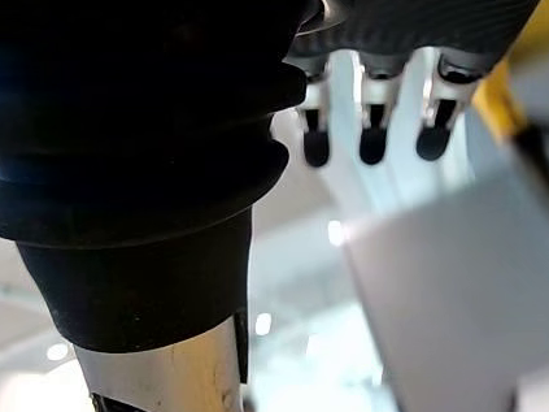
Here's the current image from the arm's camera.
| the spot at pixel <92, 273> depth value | 0.067 m |
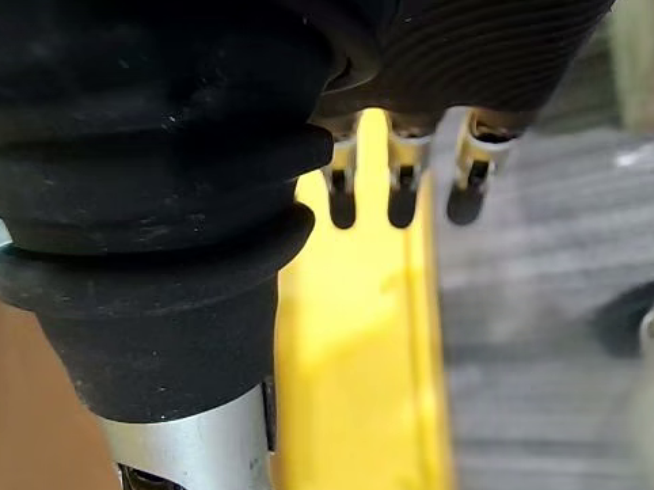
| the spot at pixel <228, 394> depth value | 0.072 m |
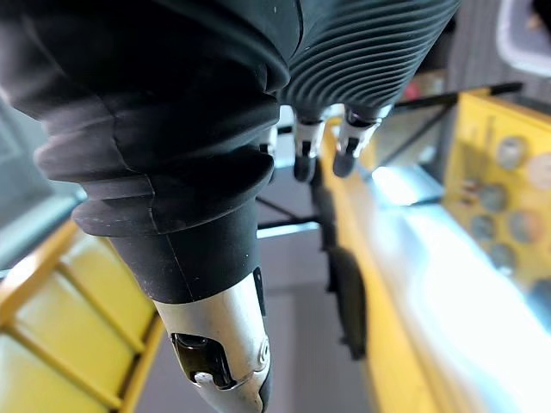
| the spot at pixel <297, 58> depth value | 0.088 m |
